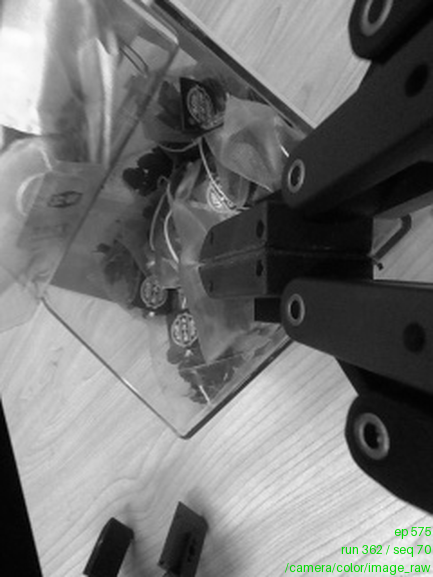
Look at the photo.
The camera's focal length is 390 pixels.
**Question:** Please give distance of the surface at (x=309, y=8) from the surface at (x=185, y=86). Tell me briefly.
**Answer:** Around 146 mm.

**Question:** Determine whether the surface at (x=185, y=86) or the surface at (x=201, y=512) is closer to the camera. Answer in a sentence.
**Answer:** The surface at (x=185, y=86) is nearer the lens.

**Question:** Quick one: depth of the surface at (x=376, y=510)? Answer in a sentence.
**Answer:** Its depth is about 185 mm.

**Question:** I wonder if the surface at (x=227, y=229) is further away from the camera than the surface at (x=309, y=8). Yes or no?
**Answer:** No.

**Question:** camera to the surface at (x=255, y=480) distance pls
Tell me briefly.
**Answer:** 232 mm from the camera.

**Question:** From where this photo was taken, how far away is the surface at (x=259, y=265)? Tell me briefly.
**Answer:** 85 mm or so.

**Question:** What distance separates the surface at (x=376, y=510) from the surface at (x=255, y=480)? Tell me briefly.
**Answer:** Close to 73 mm.

